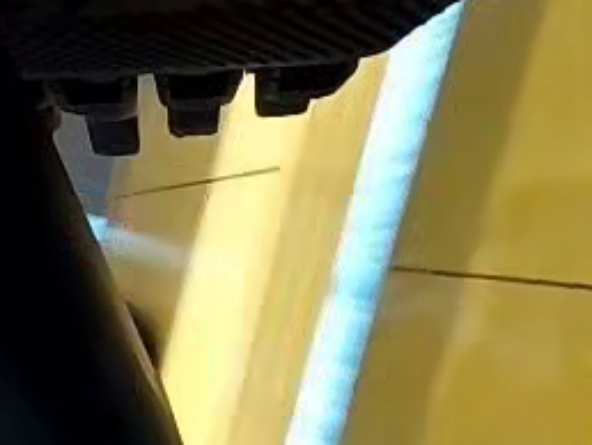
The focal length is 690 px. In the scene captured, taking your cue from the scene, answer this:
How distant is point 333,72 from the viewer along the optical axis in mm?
111

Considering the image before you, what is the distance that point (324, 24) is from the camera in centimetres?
7.7

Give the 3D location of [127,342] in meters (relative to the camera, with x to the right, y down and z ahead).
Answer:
(-0.017, 0.012, 0.069)

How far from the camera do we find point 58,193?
0.201 ft

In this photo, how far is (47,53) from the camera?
7.6cm

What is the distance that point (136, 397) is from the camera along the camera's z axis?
0.221ft

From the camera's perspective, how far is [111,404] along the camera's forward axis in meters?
0.064

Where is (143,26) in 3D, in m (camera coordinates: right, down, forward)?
(-0.015, -0.020, 0.072)

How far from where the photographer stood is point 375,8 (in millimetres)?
74

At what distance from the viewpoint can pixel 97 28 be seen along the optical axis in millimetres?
71

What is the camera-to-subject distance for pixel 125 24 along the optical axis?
0.070 metres

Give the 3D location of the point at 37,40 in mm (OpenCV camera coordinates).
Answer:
(-27, -19, 72)
